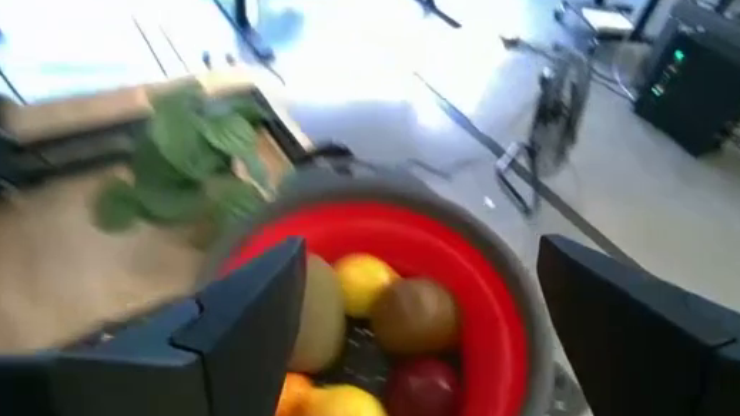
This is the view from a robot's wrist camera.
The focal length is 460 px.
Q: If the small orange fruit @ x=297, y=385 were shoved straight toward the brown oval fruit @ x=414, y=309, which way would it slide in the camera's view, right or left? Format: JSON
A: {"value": "right"}
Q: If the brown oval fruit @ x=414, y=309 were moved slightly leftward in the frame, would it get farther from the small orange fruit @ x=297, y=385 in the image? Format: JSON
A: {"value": "no"}
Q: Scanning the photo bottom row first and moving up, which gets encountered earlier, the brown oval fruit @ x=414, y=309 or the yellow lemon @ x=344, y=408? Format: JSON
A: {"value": "the yellow lemon"}
